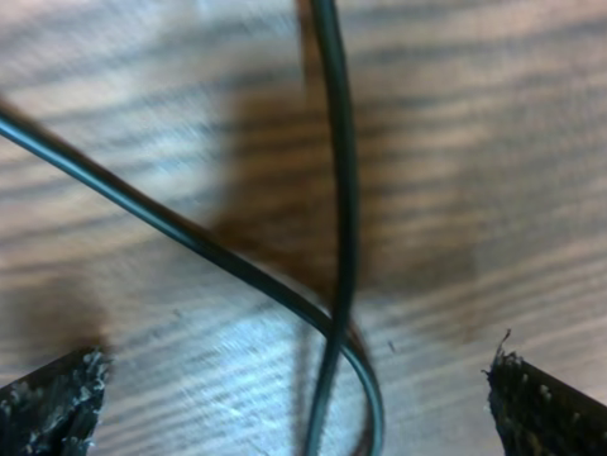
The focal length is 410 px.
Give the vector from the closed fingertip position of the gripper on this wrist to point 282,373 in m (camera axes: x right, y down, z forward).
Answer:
(-0.004, 0.003, 0.009)

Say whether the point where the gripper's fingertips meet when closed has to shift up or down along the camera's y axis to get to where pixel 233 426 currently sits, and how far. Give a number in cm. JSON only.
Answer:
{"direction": "down", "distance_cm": 1.8}

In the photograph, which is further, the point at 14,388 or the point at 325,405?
the point at 325,405

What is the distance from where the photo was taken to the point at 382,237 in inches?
3.75

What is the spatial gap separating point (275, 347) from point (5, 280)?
63mm

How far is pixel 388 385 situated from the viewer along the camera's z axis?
108mm

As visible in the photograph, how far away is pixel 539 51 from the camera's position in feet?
0.28

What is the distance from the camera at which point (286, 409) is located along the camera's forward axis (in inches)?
4.25

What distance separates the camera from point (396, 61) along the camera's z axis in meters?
0.08

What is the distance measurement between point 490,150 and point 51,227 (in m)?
0.10

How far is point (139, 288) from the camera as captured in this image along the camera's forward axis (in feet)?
0.31

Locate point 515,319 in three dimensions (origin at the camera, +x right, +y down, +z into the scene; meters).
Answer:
(0.055, 0.024, 0.106)

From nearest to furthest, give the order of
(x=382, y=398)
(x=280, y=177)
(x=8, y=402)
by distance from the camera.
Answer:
(x=8, y=402), (x=280, y=177), (x=382, y=398)

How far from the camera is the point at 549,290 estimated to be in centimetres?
10.4

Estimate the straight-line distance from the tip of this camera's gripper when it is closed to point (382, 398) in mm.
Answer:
29

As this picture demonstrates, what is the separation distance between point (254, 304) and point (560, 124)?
0.264ft

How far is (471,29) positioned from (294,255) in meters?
0.06

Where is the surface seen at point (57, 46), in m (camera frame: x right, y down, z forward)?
(-0.047, -0.035, 0.077)

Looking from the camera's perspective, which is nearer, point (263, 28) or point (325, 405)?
point (263, 28)

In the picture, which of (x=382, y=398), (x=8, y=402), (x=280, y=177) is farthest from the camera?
(x=382, y=398)

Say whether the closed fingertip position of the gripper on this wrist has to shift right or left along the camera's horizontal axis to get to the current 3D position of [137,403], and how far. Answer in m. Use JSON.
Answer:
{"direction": "left", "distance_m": 0.041}

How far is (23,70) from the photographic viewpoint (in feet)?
0.26

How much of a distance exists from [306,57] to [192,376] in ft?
0.26

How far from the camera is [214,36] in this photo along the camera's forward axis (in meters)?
0.08

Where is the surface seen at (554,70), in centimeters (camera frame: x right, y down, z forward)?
(5.4, -3.4, 8.7)
